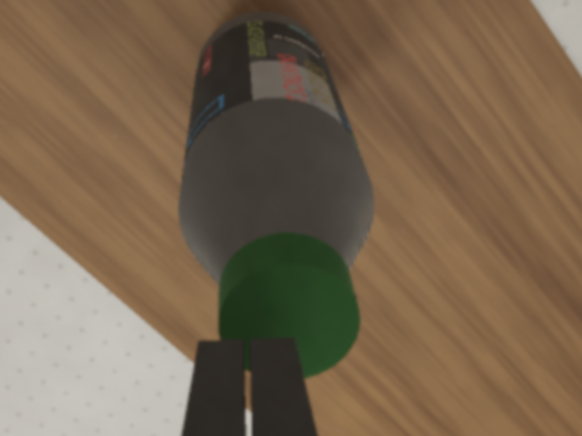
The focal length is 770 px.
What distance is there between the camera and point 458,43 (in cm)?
30.8

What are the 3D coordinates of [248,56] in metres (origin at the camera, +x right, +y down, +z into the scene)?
(-0.014, -0.051, 0.244)

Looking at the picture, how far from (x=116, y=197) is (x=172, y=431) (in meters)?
0.139

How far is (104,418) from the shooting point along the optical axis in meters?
0.390

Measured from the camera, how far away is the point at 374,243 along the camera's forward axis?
1.144ft

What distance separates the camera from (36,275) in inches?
13.70

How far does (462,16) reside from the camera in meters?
0.303

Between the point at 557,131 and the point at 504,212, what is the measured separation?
0.042 meters

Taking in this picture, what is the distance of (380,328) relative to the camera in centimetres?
37.1

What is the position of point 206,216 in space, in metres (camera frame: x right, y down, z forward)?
(-0.021, 0.000, 0.187)

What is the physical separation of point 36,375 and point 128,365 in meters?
0.046

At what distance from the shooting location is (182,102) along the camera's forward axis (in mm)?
311

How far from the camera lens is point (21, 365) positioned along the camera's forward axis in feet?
1.218

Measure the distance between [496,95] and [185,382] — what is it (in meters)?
0.201
